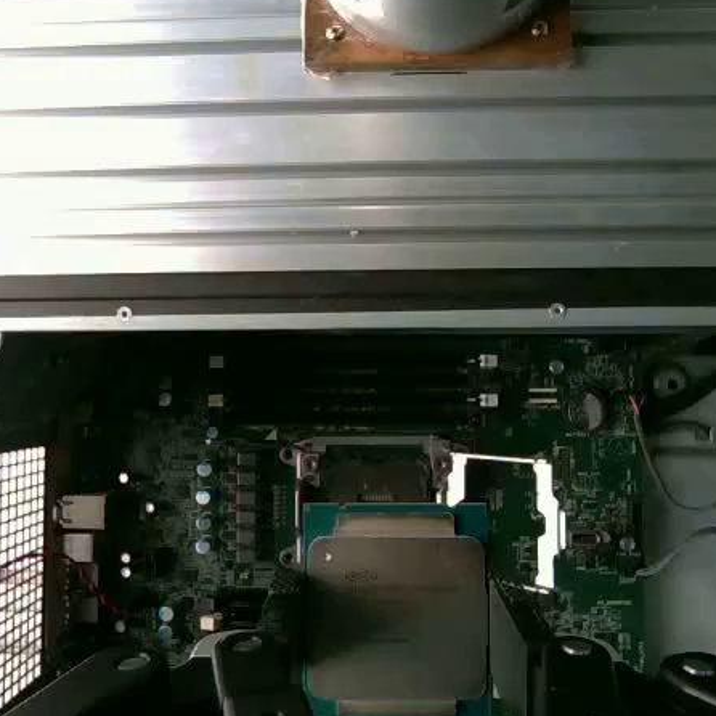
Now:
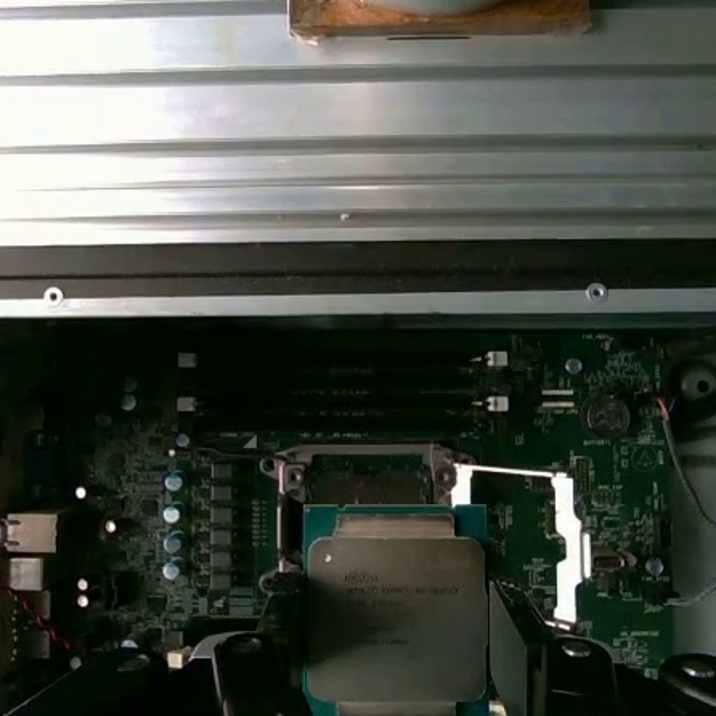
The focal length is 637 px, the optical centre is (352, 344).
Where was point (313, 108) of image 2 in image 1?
[326, 136]
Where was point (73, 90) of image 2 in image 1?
[111, 121]
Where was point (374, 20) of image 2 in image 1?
[380, 57]
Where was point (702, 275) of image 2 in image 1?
[640, 297]
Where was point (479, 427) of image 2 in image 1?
[472, 421]
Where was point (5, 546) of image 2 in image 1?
[60, 523]
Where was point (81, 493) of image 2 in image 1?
[123, 478]
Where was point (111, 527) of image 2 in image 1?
[150, 508]
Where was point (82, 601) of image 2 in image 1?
[125, 572]
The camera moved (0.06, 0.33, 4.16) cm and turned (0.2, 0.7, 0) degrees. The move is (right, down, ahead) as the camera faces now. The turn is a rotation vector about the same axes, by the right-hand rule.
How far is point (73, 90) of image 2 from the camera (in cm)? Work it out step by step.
Same point in image 1: (111, 121)
Lens distortion: small
Corrected for the turn = (111, 121) rotated by (-0.2, -0.7, 0) degrees = (102, 122)
Disparity in y = 122 - 90 = 32 px
Pixels from centre = 122 - 344 = -222 px
Depth = (focal length * move down - pixels from centre * move ahead) / disparity = (637 * 0.33 - (-222) * 4.16) / 32 = (210.21 - (-923.52)) / 32 = 1133.73 / 32 = 35.4 cm
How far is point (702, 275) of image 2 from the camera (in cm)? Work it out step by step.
Same point in image 1: (640, 297)
Lens distortion: small
Corrected for the turn = (640, 297) rotated by (-0.2, -0.7, 0) degrees = (631, 299)
Disparity in x = 631 - 702 = -71 px
Pixels from centre = 631 - 352 = 279 px
Depth = (focal length * move right - pixels from centre * move ahead) / disparity = (637 * 0.06 - 279 * 4.16) / (-71) = (38.22 - 1160.64) / (-71) = -1122.42 / (-71) = 15.8 cm
